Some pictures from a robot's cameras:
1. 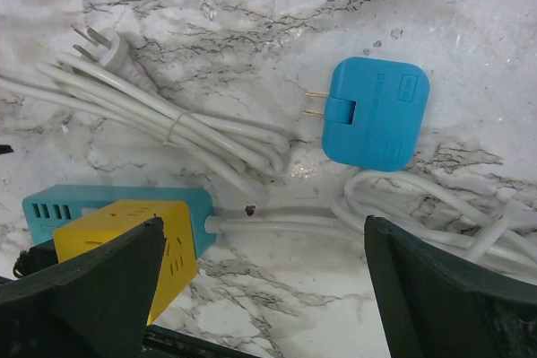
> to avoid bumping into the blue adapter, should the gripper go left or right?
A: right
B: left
B
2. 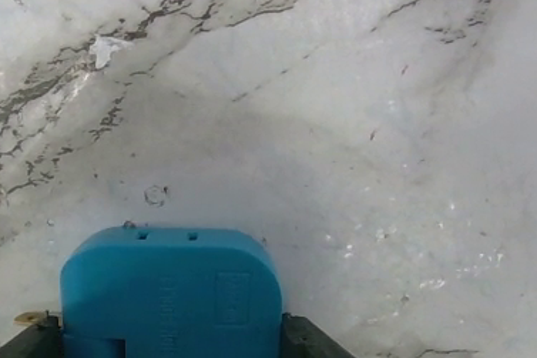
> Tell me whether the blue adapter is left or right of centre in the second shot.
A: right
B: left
B
